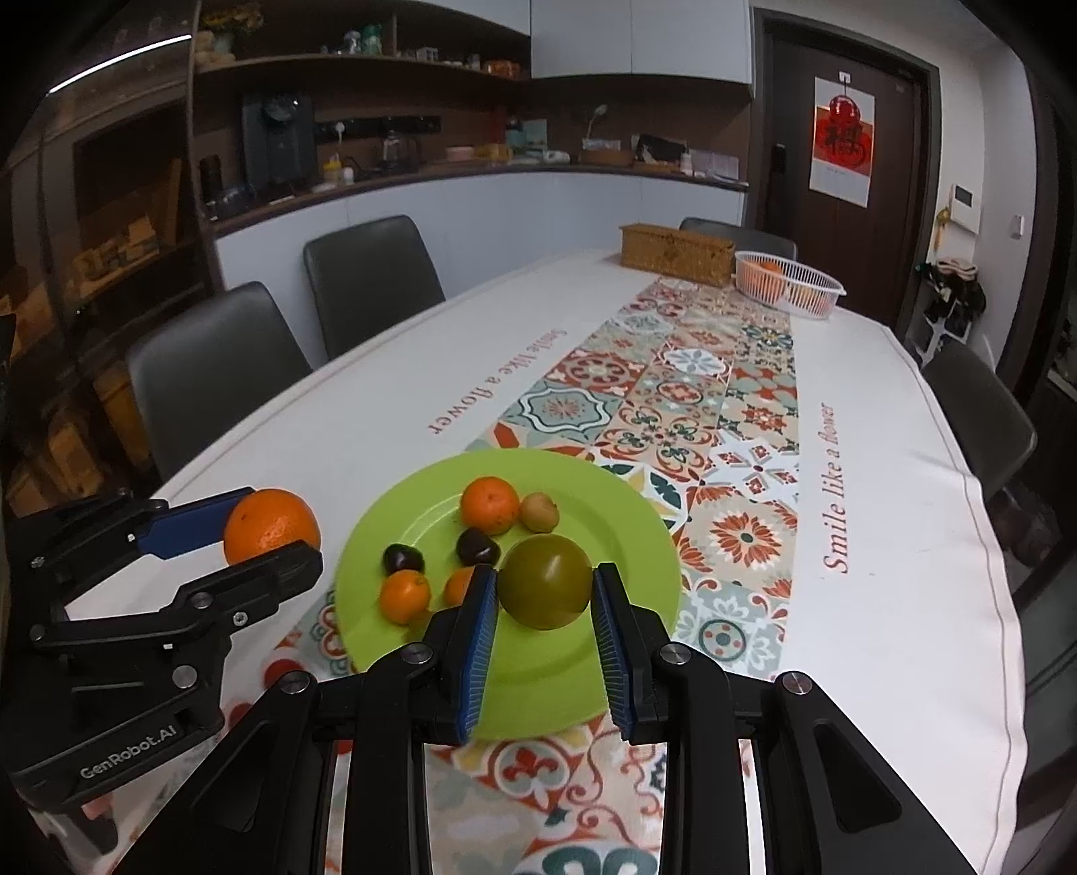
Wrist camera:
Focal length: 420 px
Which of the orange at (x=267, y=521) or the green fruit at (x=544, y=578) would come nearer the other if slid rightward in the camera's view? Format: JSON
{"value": "the orange"}
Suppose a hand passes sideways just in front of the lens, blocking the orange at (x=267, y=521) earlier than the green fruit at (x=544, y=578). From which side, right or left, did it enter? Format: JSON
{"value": "left"}
